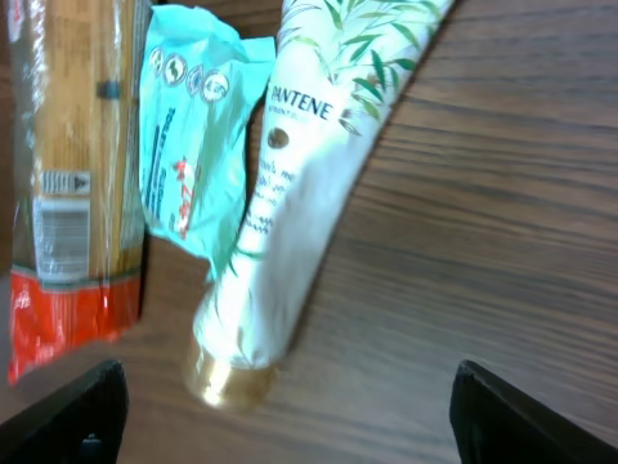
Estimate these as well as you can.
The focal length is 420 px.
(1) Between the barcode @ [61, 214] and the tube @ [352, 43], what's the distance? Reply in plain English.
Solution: The segment joining the barcode @ [61, 214] and the tube @ [352, 43] has a length of 161 millimeters.
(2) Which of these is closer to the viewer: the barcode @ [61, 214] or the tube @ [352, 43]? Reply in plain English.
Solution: Of the barcode @ [61, 214] and the tube @ [352, 43], nearest the camera position is the tube.
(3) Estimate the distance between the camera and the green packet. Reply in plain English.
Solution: Along the camera's viewing axis, the green packet is 179 millimeters out.
